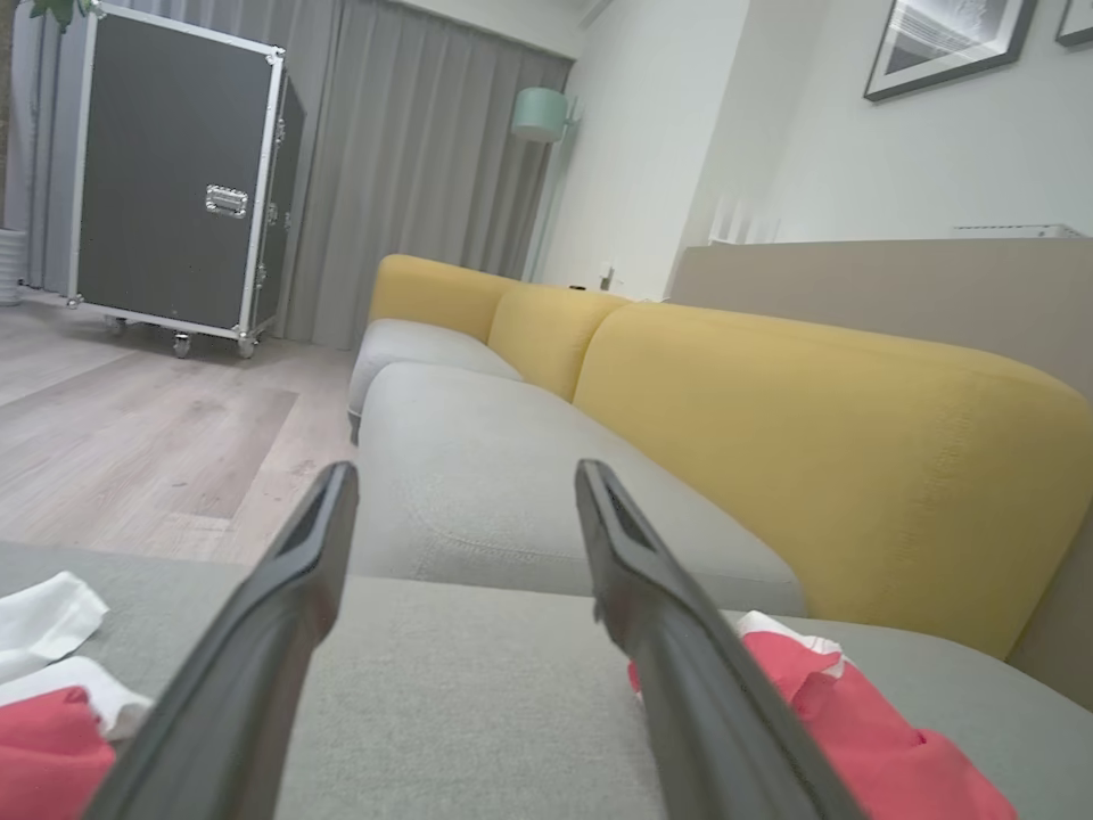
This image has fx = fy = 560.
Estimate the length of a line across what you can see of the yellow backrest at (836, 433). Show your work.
True span ≈ 40.6 cm
Endpoints: (803, 586), (859, 331)
Span in the image = √((859 − 803)² + (586 − 331)²) = 261 px
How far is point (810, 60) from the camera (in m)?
1.745
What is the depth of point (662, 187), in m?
2.042
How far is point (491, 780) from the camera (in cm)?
26.0
